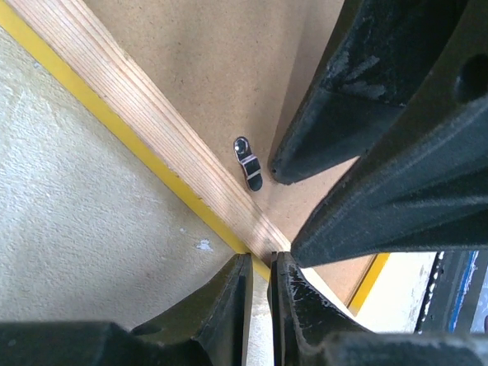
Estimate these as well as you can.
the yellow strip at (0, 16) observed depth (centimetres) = 9.2
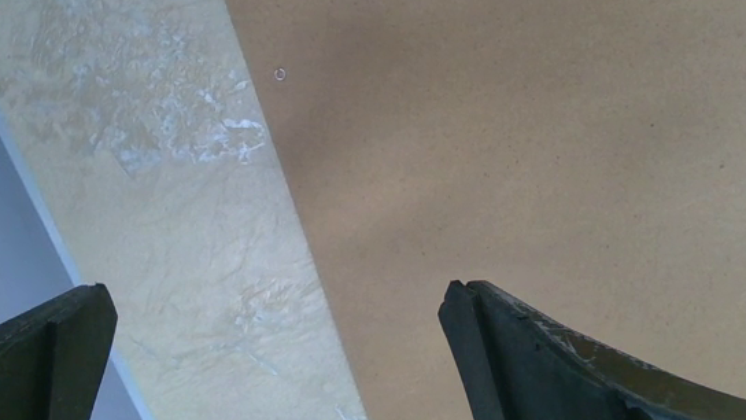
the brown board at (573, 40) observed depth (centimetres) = 21.0
